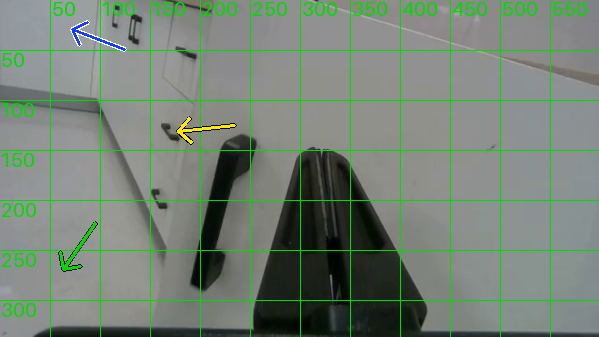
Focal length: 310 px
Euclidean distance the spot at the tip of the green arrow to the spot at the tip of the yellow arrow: 521mm.
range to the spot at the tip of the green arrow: 874mm.
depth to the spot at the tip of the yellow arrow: 861mm.
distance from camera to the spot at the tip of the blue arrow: 1608mm.
